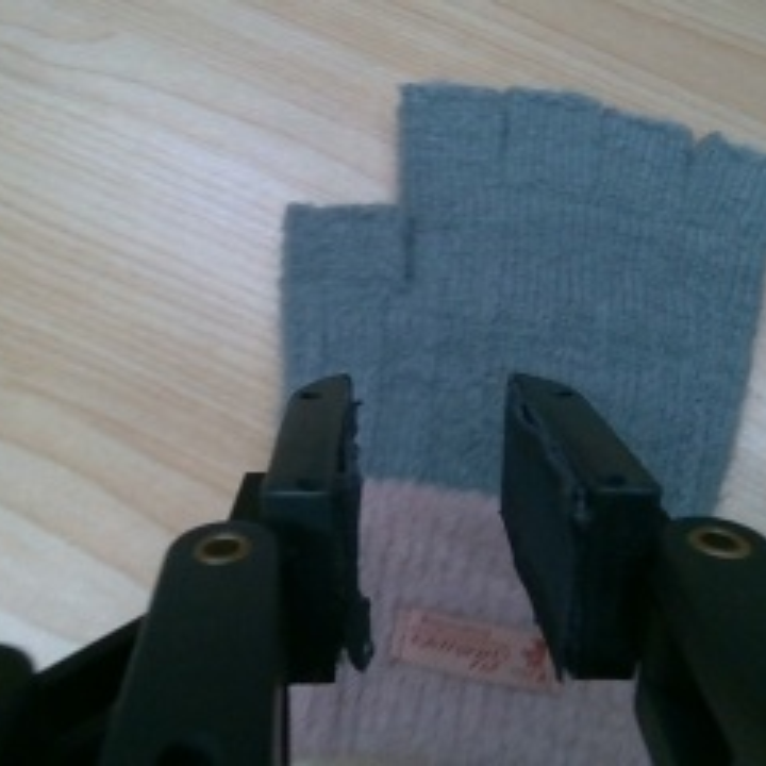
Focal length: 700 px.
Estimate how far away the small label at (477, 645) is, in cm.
14.0
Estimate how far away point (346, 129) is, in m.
0.18
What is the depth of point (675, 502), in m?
0.15
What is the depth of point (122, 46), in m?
0.19
